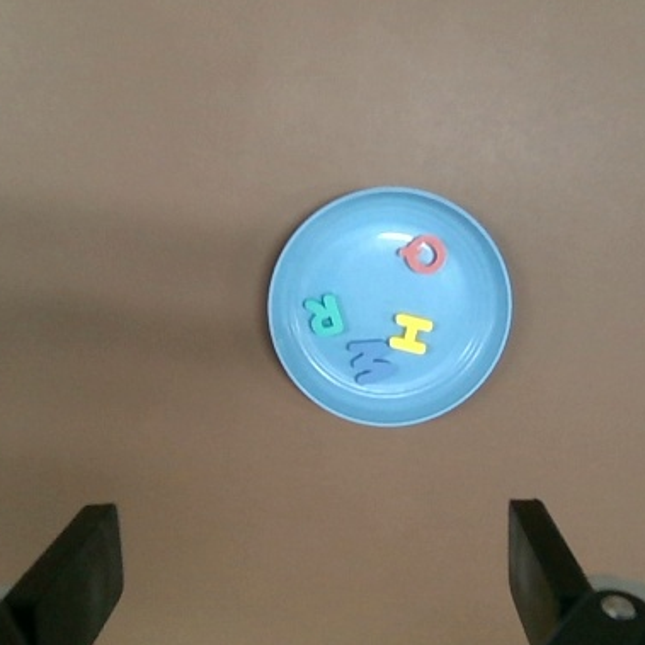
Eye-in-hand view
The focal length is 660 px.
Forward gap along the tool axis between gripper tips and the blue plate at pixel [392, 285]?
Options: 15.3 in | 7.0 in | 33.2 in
15.3 in
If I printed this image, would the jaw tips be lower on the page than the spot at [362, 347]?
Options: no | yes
yes
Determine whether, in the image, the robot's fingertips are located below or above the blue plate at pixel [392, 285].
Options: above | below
below
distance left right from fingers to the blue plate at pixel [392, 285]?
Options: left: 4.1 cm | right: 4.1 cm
right: 4.1 cm
